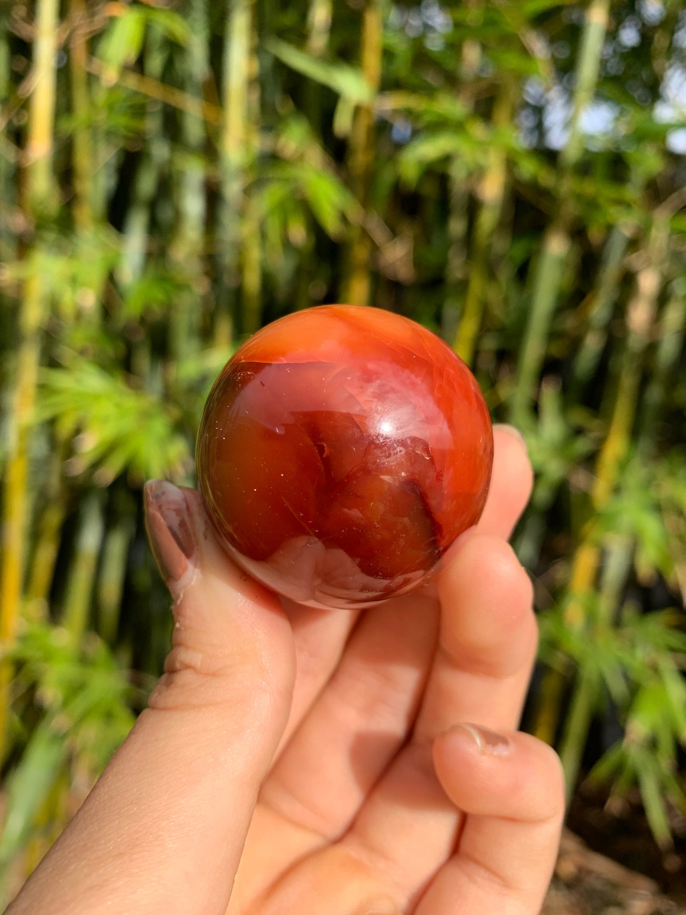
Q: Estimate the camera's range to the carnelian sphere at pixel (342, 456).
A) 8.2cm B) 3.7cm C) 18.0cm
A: C
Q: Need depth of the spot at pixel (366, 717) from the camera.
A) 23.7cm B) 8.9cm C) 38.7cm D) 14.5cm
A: A
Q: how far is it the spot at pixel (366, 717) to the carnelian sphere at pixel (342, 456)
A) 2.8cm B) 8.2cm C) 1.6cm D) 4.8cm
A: B
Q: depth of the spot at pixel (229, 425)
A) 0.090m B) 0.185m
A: B
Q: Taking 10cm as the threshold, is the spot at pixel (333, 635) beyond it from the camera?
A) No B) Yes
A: B
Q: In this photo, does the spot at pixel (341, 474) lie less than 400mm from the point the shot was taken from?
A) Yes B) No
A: A
